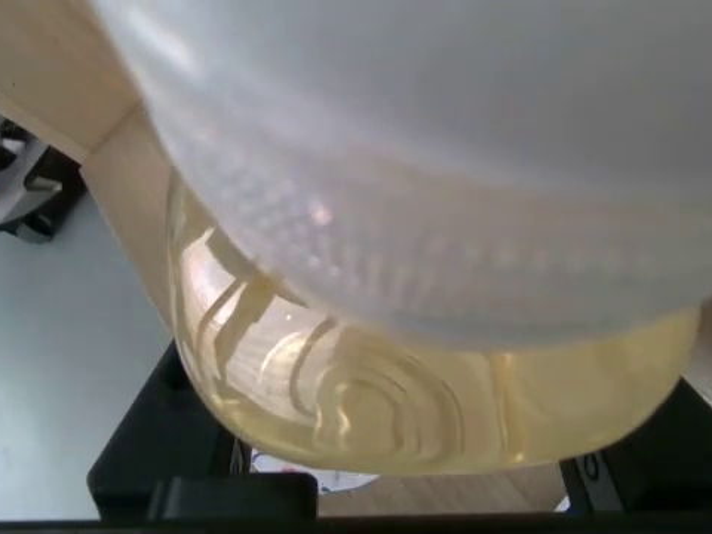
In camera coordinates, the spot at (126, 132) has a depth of 61 cm.
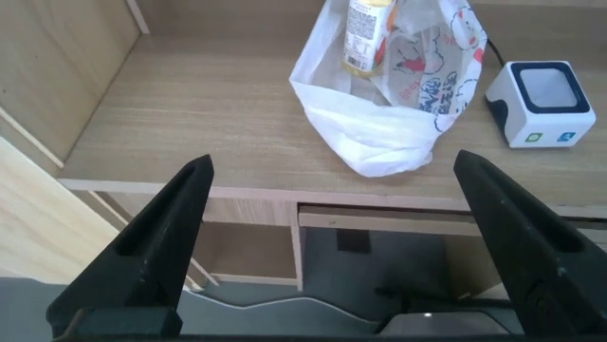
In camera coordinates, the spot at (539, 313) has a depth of 8 cm.
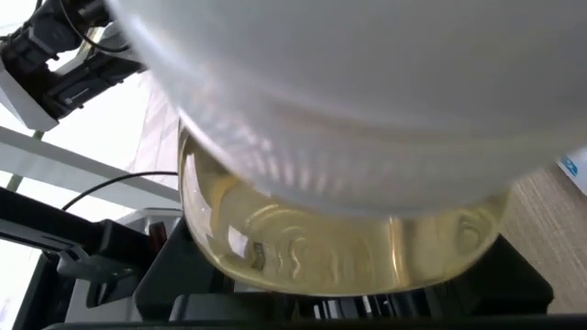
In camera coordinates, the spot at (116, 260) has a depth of 31 cm.
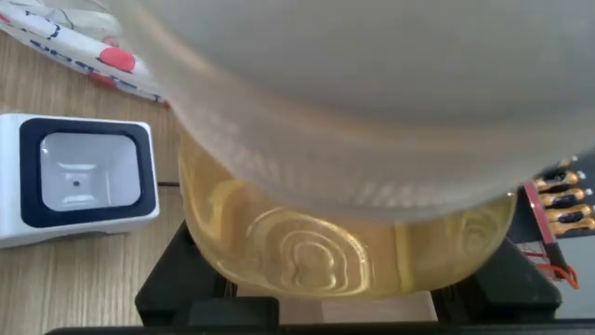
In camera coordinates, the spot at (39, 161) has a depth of 22 cm.
